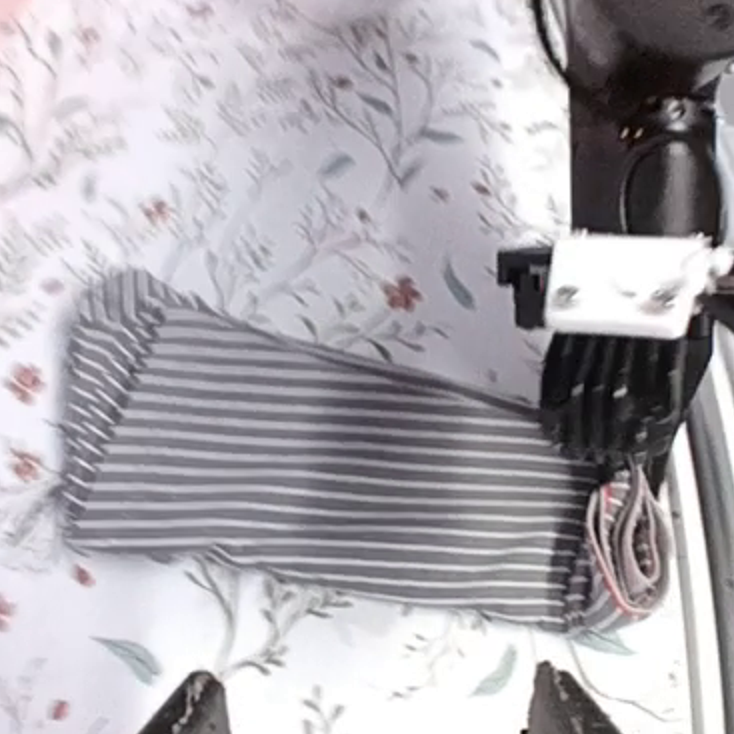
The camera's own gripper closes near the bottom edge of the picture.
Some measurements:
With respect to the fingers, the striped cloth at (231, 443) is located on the left.
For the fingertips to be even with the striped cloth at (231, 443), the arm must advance 15.7 cm.
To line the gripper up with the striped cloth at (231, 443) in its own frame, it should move 5.8 cm left and 5.4 cm down.
